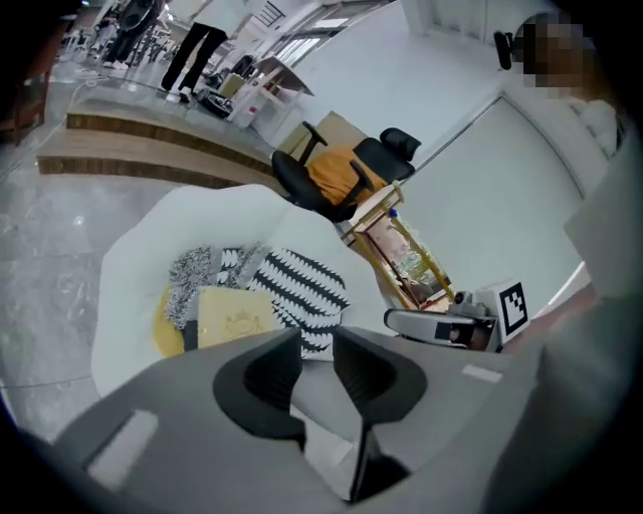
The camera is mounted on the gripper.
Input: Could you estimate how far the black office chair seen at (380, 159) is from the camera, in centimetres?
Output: The black office chair seen at (380, 159) lies at roughly 95.1 cm from the camera.
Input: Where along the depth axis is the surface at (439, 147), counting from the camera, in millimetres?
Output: The camera sees the surface at (439, 147) at a depth of 926 mm.
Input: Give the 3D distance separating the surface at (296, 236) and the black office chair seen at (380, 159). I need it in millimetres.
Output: The surface at (296, 236) and the black office chair seen at (380, 159) are 930 mm apart.
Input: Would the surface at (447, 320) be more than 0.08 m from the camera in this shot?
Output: Yes.
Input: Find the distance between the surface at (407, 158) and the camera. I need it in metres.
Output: The surface at (407, 158) has a depth from the camera of 0.872 m.
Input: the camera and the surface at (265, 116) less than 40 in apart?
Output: No.
